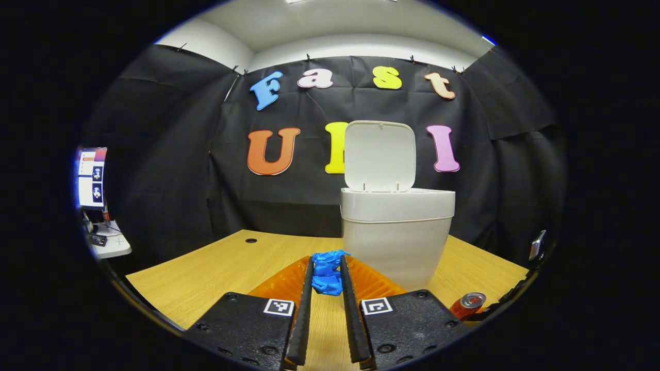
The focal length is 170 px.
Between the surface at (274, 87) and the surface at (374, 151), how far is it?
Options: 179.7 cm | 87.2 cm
87.2 cm
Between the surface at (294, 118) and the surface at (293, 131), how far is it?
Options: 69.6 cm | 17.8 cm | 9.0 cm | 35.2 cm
9.0 cm
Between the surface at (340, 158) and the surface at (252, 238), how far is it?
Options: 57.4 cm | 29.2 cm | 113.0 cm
57.4 cm
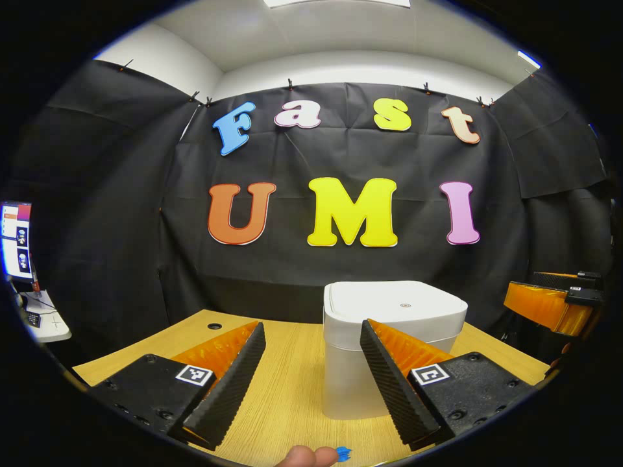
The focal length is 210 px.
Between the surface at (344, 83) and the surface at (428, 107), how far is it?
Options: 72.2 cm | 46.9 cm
46.9 cm
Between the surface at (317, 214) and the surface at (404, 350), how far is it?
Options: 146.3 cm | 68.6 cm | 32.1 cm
68.6 cm
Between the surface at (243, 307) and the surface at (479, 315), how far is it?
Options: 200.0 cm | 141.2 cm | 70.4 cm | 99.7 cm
99.7 cm
